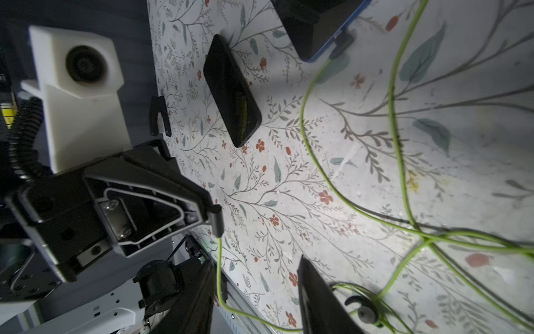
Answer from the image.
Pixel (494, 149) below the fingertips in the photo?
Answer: No.
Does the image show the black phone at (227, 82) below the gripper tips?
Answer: No.
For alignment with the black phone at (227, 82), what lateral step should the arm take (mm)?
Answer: 48 mm left, approximately.
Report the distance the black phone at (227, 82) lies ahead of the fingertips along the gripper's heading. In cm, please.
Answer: Approximately 22.7 cm.
